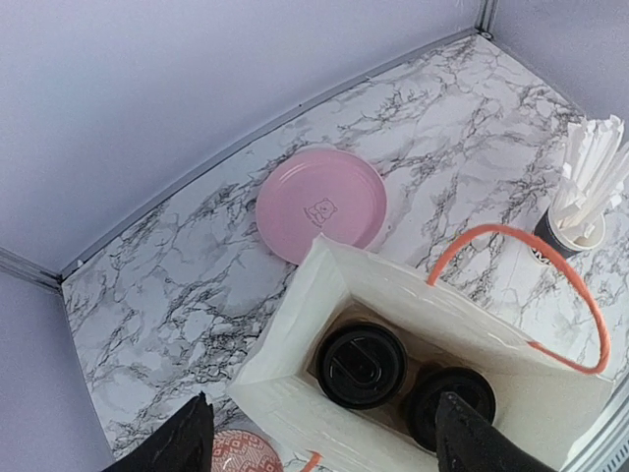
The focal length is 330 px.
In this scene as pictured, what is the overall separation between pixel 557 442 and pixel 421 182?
42.1cm

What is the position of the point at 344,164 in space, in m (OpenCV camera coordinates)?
(0.038, -0.125, 0.522)

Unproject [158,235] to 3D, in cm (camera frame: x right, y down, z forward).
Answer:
(-28.8, -1.3, 54.3)

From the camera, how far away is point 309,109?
1.963ft

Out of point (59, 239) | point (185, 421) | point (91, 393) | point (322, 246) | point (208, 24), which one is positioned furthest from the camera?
point (59, 239)

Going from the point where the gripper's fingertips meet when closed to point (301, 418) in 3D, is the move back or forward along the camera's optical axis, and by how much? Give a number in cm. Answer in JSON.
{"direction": "forward", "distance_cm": 10.9}

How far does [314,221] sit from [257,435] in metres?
0.32

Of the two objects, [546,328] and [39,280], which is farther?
[39,280]

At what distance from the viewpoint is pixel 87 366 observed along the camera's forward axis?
47.0cm

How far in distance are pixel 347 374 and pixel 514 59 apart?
0.75 m

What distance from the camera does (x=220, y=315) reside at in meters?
0.47

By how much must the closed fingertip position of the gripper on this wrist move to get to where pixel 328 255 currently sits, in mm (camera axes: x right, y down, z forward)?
(4, -45, 122)

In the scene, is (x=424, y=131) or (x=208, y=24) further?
(x=424, y=131)

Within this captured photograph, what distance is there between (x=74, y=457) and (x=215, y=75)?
0.67 m

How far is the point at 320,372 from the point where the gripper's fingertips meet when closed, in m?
0.22

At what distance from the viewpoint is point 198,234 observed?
0.53 m

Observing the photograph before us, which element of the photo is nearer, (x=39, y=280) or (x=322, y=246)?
(x=322, y=246)

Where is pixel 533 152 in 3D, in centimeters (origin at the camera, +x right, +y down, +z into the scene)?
(38.1, -16.1, 49.7)

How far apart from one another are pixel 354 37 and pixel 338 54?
0.150ft

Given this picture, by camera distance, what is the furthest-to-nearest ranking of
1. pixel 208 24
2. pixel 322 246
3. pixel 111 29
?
pixel 208 24 > pixel 111 29 > pixel 322 246

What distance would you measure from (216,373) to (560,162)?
67.5 centimetres

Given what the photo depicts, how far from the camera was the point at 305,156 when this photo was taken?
0.53 metres

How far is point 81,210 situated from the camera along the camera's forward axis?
50.0 centimetres

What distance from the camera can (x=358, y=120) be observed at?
1.870 feet

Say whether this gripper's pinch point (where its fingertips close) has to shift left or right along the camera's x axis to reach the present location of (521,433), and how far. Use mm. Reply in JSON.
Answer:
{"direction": "right", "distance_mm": 162}

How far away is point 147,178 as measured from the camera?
1.795 ft

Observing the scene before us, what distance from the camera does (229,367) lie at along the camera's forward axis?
1.449ft
